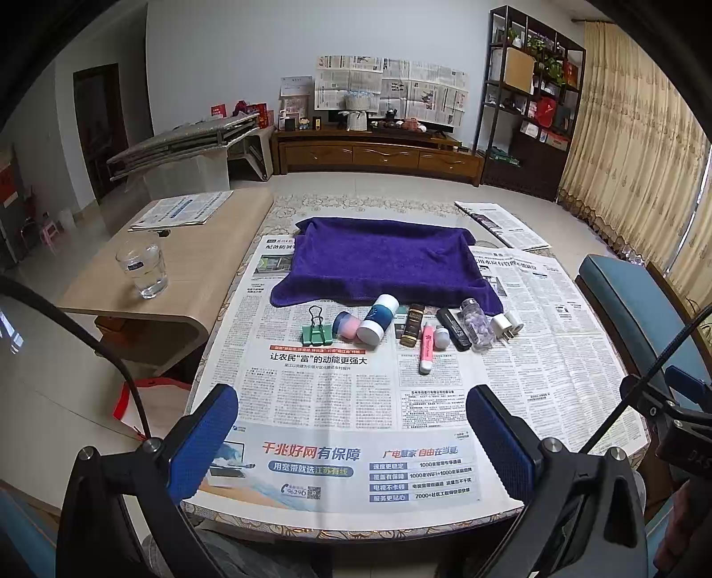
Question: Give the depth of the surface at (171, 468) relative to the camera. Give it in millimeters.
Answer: ~55 mm

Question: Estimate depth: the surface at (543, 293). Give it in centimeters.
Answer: ~48.6 cm

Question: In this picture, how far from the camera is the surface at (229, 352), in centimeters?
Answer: ~36.2 cm

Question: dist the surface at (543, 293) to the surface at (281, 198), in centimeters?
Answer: ~73.4 cm

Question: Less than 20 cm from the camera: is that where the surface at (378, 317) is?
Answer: No

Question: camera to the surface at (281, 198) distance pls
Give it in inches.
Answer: ~29.2 in

